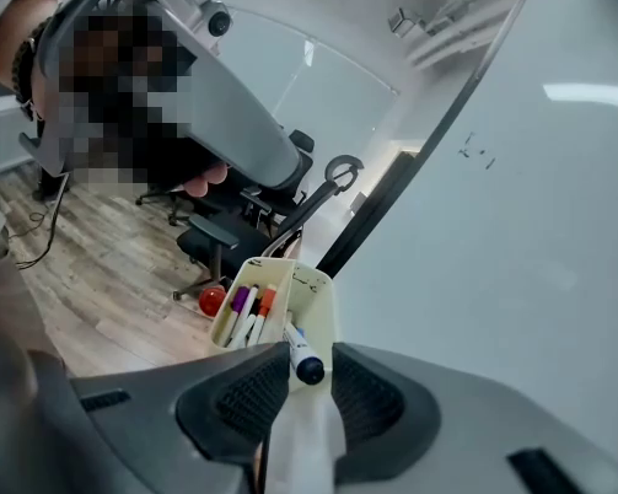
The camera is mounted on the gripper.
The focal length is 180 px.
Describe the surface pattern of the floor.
Wood-grain planks

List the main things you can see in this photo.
There is a whiteboard, a pale holder with markers in it, dark office chairs, a red round object on a wooden floor, and gripper jaws in front.

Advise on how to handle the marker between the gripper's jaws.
Hold it gently but firmly around its barrel, and keep it clear of the holder's edges as you move it.

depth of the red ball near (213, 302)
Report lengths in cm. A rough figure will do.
About 17 cm

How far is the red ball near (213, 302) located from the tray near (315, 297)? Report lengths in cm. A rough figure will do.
About 12 cm

